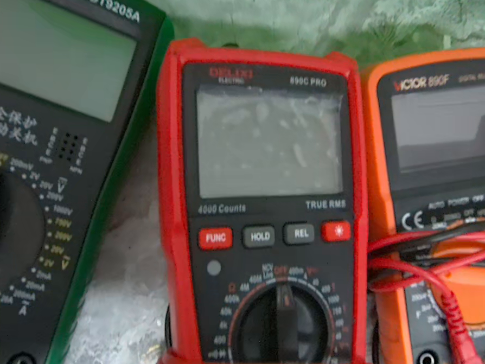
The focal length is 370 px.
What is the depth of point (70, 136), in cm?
14.1
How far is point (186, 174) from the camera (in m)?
0.124
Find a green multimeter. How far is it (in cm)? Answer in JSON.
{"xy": [23, 96], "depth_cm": 13.6}
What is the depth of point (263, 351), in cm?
12.6
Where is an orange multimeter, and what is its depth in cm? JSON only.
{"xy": [454, 164], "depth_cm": 16.0}
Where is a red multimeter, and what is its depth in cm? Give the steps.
Position in the image: (262, 134)
Opposite edges: (169, 274), (364, 271)
Size in the image = √((364 - 169)² + (274 - 271)²) = 195 px
Physical size ≈ 7.0 cm
Depth = focal length × physical size / size in the image = 370 × 7.0 / 195 = 13.3 cm
